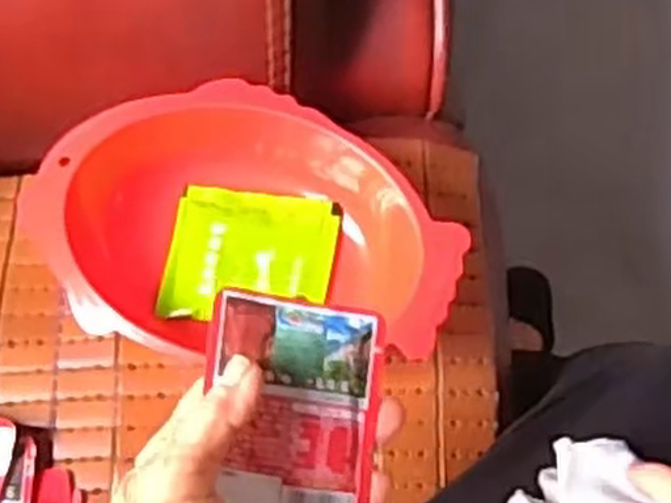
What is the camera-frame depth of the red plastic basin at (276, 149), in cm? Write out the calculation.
Edge pixels: (18, 226), (468, 232)
Physical span across the line of sight ≈ 23.6 cm
Apparent span = √((468 - 18)² + (232 - 226)²) = 450 px
Focal length ≈ 1020 px
Distance from the camera = focal length · physical span / apparent span = 1020 · 23.6 / 450 = 53.5 cm
